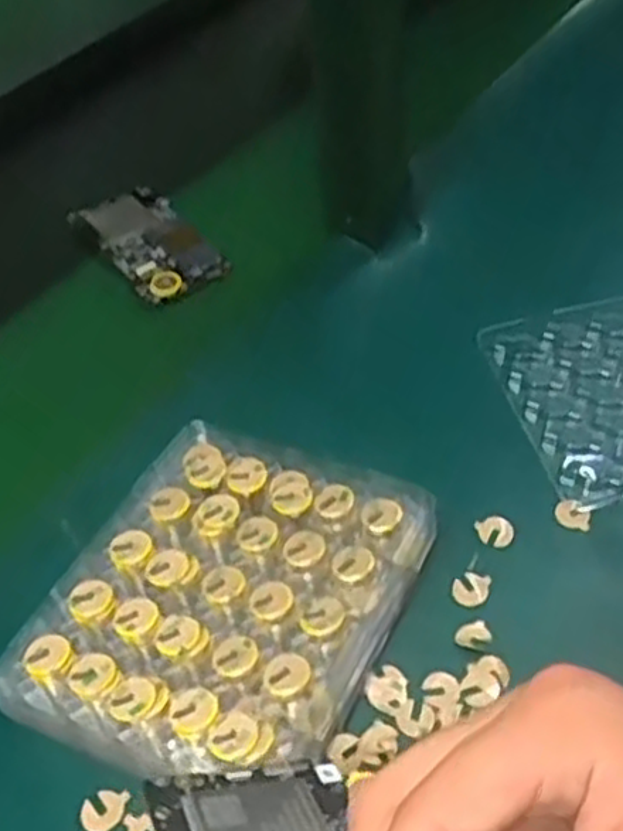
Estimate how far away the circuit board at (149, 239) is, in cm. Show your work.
Opposite edges: (68, 217), (229, 270)
True span ≈ 11.8 cm
Apparent span = √((229 − 68)² + (270 − 217)²) = 169 px
Focal length ≈ 930 px
Depth = focal length × true span / apparent span = 930 × 11.8 / 169 = 64.9 cm
